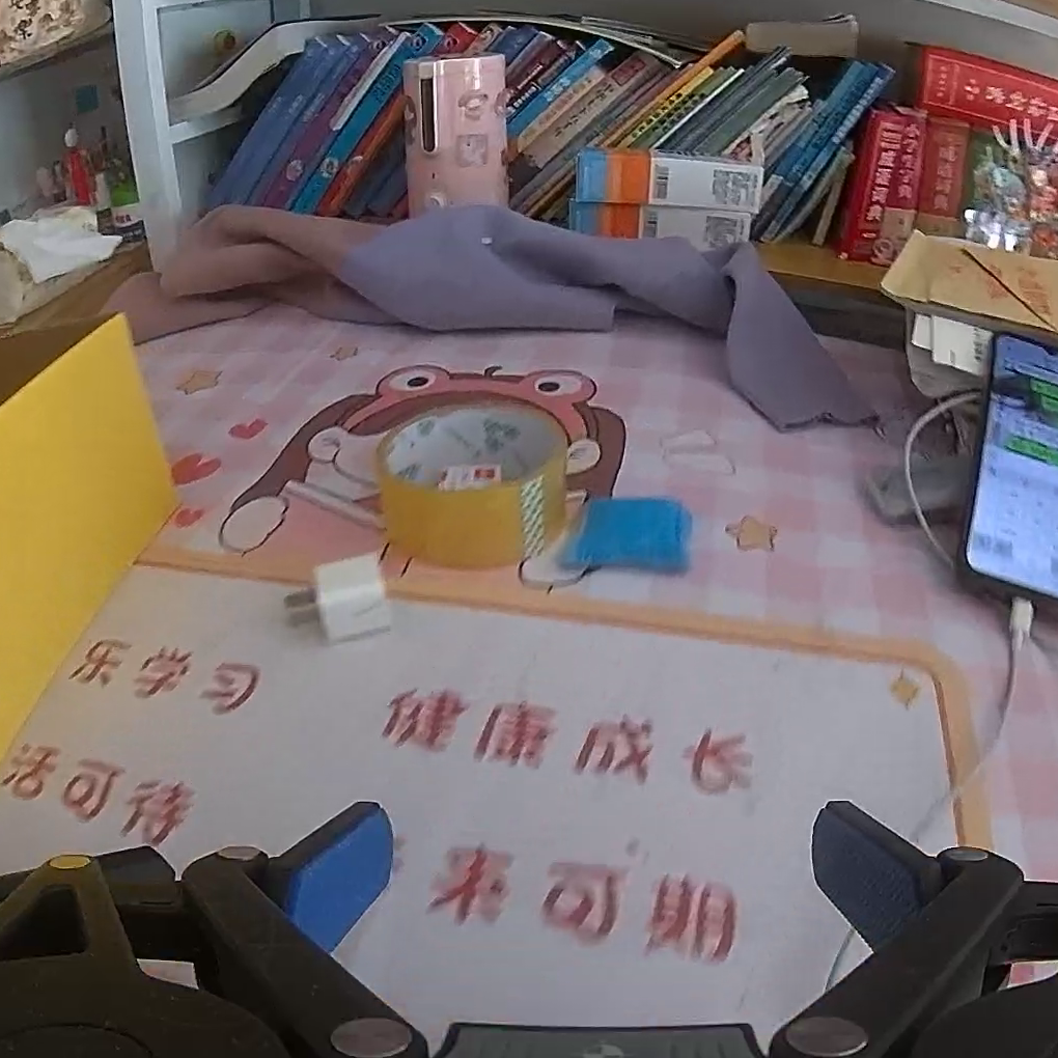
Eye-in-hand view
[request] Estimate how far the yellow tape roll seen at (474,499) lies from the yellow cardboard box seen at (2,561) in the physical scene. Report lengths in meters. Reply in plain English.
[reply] The distance from the yellow cardboard box seen at (2,561) to the yellow tape roll seen at (474,499) is 0.209 m.
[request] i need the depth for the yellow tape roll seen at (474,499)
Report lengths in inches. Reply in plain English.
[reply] The yellow tape roll seen at (474,499) lies at roughly 12.7 in from the camera.
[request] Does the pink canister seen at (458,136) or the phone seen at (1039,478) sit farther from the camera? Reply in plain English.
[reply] Of the pair the pink canister seen at (458,136) and the phone seen at (1039,478), the one farther out is the pink canister.
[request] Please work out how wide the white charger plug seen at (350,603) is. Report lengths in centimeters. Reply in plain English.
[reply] The white charger plug seen at (350,603) measures 3.3 cm across.
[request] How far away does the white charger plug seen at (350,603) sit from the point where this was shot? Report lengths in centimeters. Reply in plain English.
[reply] Relative to the camera, the white charger plug seen at (350,603) sits at a depth of 30.2 cm.
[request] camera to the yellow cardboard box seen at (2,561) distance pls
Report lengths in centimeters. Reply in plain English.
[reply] From where the picture was taken, the yellow cardboard box seen at (2,561) is about 25.0 cm away.
